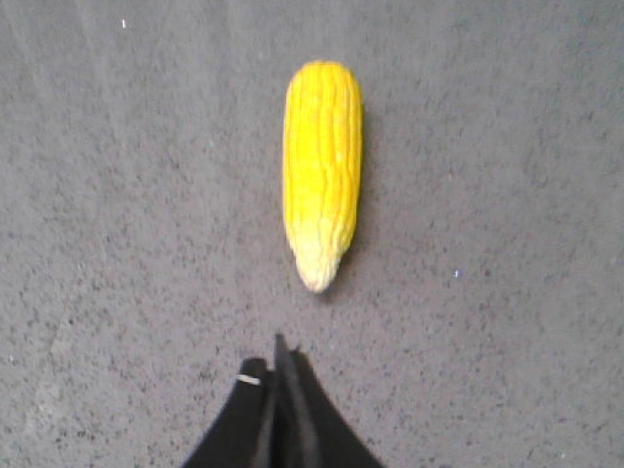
Q1. I'm trying to aim at the corn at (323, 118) — tell me the sideways and up/down shift. (Unit: centimeters) Positive means left and down.
A1. -3.0, -0.8

Q2. distance camera the corn
(Unit: centimeters)
A2. 37.2

